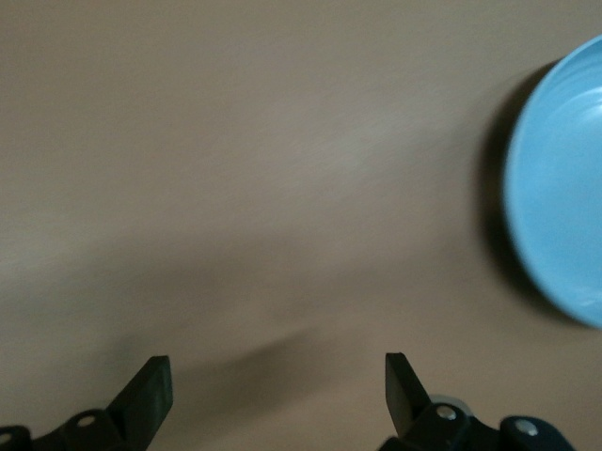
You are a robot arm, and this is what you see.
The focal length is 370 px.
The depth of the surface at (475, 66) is 241 mm.
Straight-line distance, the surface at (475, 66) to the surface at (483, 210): 97 mm.
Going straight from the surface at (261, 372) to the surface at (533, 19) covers 297 mm.
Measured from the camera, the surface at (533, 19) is 244 mm away.
